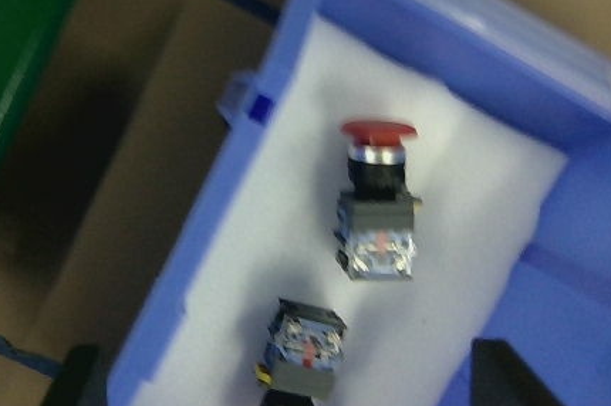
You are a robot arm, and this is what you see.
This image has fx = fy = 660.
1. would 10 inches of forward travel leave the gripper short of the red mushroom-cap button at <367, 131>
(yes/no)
No
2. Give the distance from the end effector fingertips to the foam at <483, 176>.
About 25.6 centimetres
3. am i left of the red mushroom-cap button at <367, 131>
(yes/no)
Yes
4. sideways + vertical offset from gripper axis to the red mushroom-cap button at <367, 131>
5.4 centimetres right; 3.8 centimetres up
